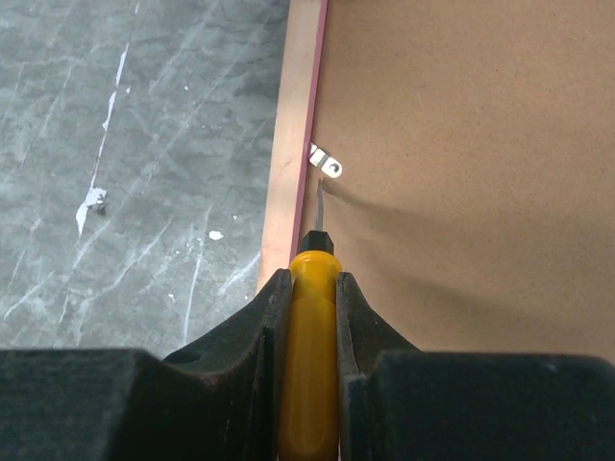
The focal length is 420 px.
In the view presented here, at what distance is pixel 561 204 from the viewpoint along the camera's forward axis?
0.18m

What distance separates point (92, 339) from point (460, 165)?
0.773 ft

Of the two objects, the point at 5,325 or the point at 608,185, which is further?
the point at 5,325

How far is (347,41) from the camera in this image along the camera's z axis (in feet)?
0.65

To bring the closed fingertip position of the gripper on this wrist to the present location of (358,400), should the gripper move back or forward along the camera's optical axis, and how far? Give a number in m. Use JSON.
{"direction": "back", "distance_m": 0.103}

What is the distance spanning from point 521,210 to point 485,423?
0.18 meters

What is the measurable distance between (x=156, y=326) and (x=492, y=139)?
0.21 metres

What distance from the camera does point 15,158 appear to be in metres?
0.27

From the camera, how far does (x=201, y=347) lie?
82mm

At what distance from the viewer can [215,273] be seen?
0.23 metres

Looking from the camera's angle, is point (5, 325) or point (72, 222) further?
point (5, 325)

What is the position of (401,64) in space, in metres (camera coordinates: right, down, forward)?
(0.044, -0.077, 0.190)

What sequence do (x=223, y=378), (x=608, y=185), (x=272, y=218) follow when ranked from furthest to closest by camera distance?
1. (x=272, y=218)
2. (x=608, y=185)
3. (x=223, y=378)

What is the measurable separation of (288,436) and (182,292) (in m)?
0.17

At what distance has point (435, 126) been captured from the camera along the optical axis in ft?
0.62

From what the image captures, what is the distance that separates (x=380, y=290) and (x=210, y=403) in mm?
165

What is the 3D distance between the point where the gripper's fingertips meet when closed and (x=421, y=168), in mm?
83

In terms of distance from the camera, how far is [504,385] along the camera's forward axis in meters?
0.03

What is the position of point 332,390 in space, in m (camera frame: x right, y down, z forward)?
(0.006, 0.038, 0.100)

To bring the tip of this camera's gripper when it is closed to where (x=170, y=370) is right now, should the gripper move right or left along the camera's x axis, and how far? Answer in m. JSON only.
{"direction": "left", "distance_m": 0.017}

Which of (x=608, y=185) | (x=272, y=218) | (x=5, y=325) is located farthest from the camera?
(x=5, y=325)

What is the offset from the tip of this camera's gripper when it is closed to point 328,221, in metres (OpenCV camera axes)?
(0.007, -0.023, 0.061)

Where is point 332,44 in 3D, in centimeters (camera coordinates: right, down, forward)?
(1.3, -9.0, 20.0)

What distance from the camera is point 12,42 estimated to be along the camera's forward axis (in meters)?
0.26

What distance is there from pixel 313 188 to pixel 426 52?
0.08 metres

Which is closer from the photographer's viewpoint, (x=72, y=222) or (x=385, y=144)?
(x=385, y=144)

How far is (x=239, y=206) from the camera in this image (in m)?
0.23
